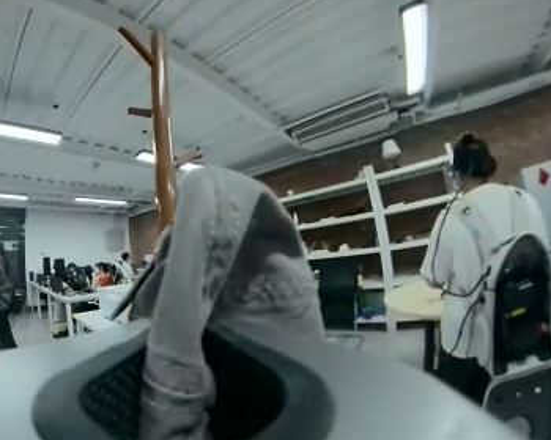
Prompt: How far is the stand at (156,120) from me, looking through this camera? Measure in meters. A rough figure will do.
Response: 0.33

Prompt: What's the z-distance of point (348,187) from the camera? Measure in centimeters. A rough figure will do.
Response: 321

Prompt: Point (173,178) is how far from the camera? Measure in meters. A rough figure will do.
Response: 0.33

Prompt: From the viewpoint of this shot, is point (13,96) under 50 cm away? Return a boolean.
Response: False

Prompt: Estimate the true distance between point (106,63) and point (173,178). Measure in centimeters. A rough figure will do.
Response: 199

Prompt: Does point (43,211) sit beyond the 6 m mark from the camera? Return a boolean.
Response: False

